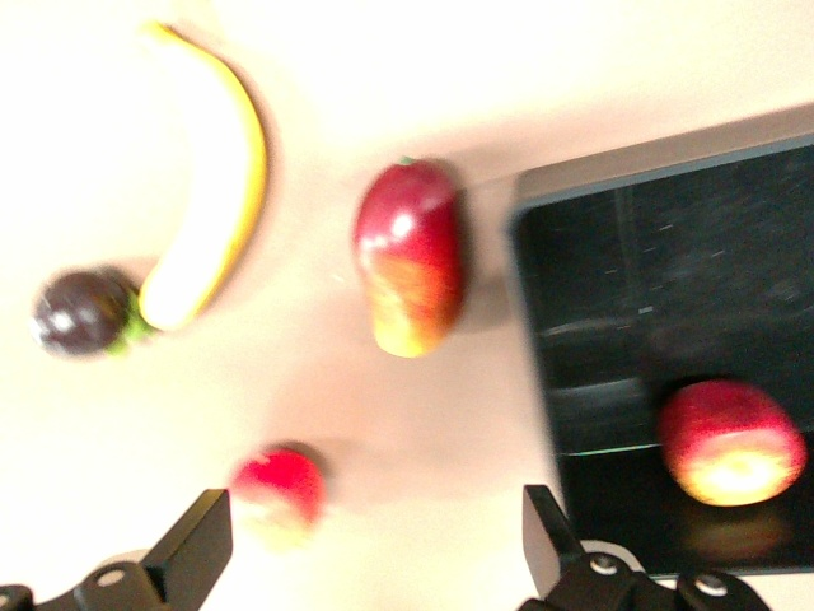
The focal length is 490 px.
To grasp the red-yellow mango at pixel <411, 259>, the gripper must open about 6.0 cm.
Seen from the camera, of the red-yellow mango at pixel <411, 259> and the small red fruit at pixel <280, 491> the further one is the small red fruit.
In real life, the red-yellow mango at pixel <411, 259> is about 11.1 cm long.
